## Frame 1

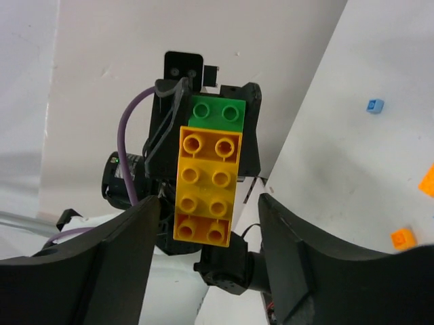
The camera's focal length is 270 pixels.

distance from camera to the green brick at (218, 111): 14 centimeters.
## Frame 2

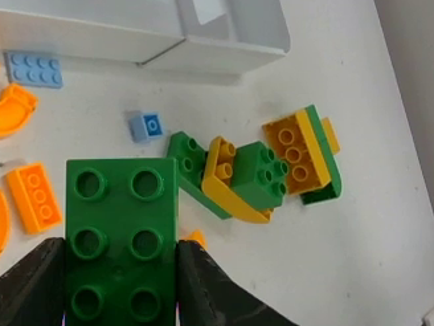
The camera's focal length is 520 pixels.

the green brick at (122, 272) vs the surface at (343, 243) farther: The surface at (343, 243).
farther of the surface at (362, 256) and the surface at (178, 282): The surface at (362, 256).
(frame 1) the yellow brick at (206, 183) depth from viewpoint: 14 centimeters.
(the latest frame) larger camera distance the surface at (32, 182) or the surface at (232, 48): The surface at (232, 48).
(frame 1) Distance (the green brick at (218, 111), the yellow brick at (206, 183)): 4 centimeters.
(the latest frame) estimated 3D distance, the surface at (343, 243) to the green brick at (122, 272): 40 centimeters.
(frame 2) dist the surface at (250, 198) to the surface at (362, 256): 24 centimeters.
